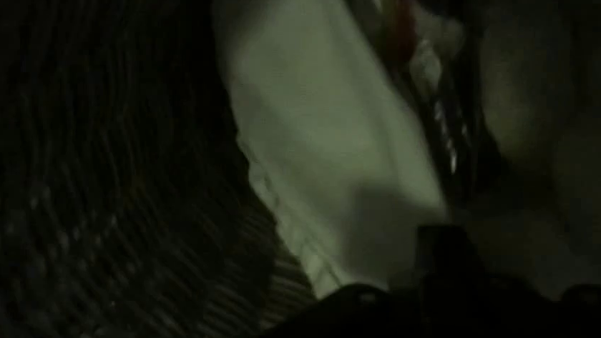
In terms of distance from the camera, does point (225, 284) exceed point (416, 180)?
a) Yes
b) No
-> a) Yes
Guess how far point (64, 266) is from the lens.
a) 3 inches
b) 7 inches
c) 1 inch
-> b) 7 inches
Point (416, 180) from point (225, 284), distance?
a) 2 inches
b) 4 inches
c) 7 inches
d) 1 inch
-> b) 4 inches
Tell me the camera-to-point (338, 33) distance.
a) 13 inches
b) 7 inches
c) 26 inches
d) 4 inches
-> b) 7 inches
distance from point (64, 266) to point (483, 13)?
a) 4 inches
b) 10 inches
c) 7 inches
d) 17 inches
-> c) 7 inches
